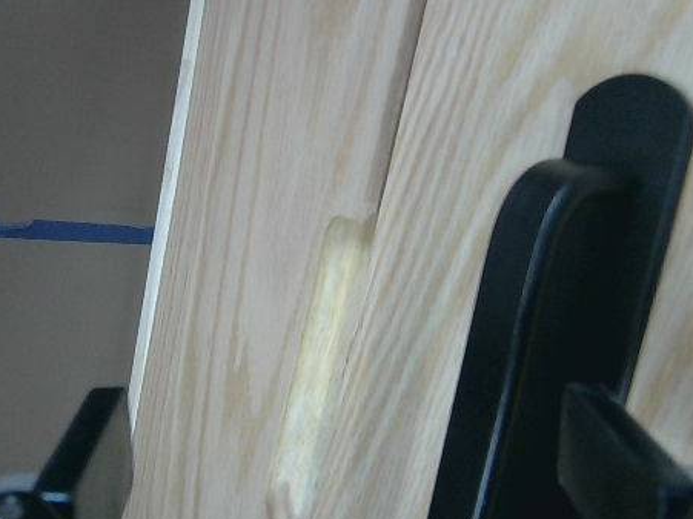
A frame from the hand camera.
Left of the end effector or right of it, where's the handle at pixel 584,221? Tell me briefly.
Hmm, right.
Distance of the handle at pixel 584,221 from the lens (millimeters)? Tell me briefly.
Depth: 149 millimeters.
